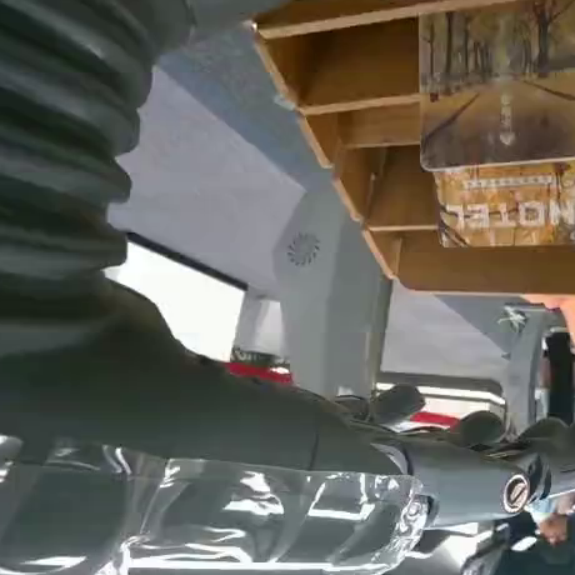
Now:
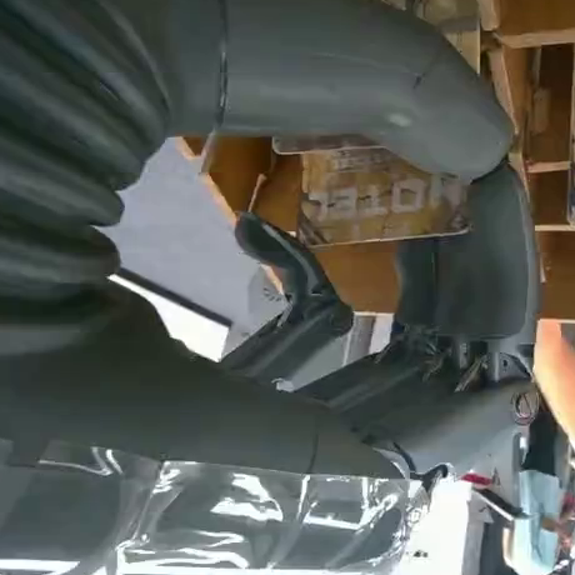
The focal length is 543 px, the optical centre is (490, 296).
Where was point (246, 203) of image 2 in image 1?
[364, 203]
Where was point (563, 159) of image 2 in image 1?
out of view
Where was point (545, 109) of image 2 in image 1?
out of view
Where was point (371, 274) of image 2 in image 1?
[477, 259]
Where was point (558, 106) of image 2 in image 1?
out of view
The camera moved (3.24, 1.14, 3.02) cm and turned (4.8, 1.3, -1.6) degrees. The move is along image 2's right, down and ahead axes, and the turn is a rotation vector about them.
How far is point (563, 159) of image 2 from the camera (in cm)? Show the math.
Same point in image 1: out of view, so can't triangulate
Depth by eye ≈ 14.2 cm
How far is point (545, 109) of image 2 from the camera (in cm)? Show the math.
Same point in image 1: out of view, so can't triangulate
Depth by eye ≈ 14.6 cm
